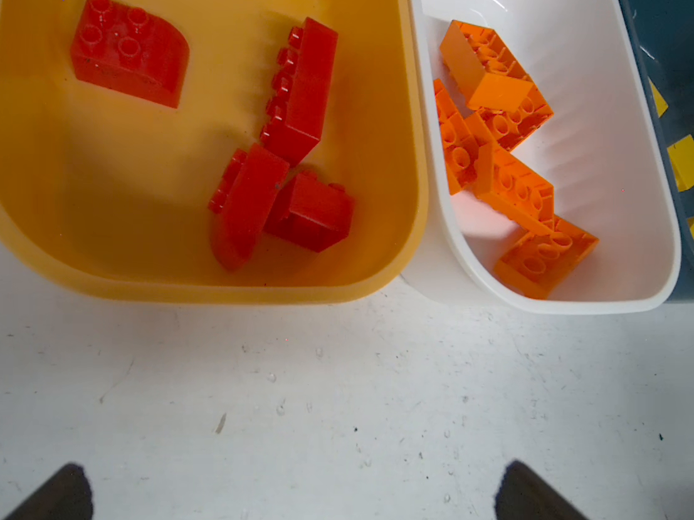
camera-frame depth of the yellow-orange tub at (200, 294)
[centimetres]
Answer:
Somewhere near 12.9 cm.
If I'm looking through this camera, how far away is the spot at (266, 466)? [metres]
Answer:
Approximately 0.192 m.
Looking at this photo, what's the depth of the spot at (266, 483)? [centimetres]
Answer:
I'd say 19.1 cm.
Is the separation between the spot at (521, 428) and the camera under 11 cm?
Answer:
No
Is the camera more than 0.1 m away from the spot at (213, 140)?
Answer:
Yes
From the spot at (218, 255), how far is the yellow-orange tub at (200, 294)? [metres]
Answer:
Estimated: 0.064 m.
